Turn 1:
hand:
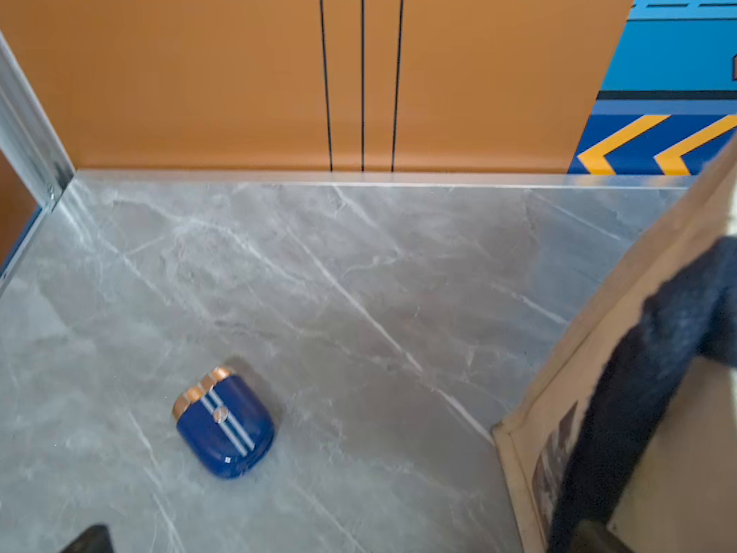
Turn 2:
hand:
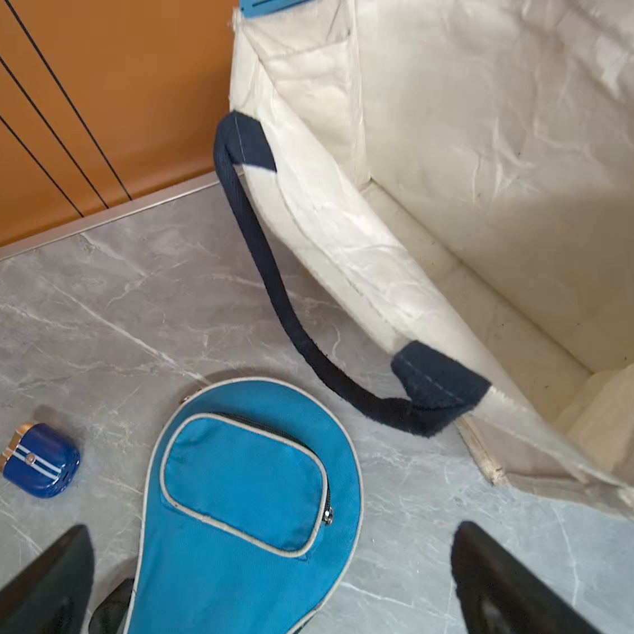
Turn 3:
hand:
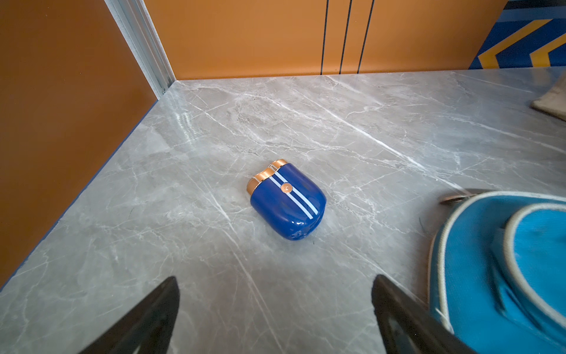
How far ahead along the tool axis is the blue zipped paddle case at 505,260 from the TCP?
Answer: 2cm
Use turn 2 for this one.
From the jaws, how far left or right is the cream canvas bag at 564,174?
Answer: right 20cm
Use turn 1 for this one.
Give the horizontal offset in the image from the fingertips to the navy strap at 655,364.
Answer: right 7cm
